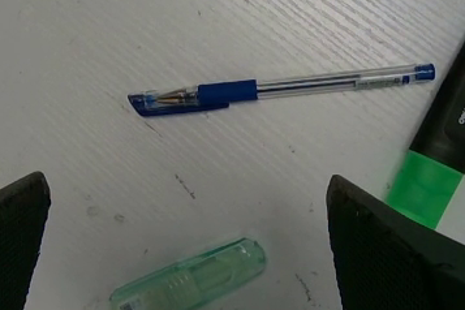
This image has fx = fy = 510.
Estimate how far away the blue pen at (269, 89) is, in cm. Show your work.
Physical size ≈ 14.7 cm
Endpoints: (132, 106), (434, 69)
Apparent size = √((434 - 132)² + (106 - 69)²) = 304 px
Distance = focal length × physical size / apparent size = 510 × 14.7 / 304 = 24.7 cm
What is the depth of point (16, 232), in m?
0.12
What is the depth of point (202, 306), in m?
0.27
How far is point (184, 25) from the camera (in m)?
0.26
